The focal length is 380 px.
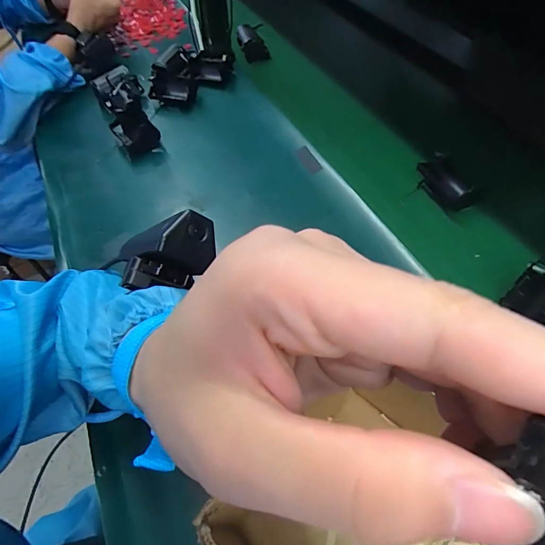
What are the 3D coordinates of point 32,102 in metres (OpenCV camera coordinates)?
(-0.367, -0.261, 0.574)

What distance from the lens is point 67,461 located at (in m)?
0.997

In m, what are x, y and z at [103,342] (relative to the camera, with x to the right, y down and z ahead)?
(-0.077, 0.032, 0.172)

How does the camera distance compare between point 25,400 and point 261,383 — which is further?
point 25,400

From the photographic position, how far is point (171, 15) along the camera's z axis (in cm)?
81.7

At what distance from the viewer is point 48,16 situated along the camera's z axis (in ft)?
2.658

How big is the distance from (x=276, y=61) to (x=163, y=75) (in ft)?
0.692

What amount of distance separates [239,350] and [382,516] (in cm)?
4.2

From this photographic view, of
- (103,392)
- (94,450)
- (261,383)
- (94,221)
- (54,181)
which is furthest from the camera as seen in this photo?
(54,181)

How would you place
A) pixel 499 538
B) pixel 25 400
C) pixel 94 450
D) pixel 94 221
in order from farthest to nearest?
pixel 94 221
pixel 94 450
pixel 25 400
pixel 499 538

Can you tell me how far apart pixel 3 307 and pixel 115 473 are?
0.161 m

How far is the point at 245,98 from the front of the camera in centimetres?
60.5

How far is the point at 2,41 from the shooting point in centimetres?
90.1

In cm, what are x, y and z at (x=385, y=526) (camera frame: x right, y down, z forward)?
(2.0, 4.5, 6.7)

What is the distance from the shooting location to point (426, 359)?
0.069 meters

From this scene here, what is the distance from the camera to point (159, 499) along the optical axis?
0.303 m

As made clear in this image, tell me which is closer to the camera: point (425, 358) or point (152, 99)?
point (425, 358)

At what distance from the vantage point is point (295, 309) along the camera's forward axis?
0.251 feet

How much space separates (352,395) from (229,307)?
26.9 cm

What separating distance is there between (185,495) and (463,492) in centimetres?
29.6

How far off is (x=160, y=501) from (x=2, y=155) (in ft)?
2.566

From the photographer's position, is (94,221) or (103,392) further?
(94,221)

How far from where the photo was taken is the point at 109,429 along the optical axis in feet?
1.081
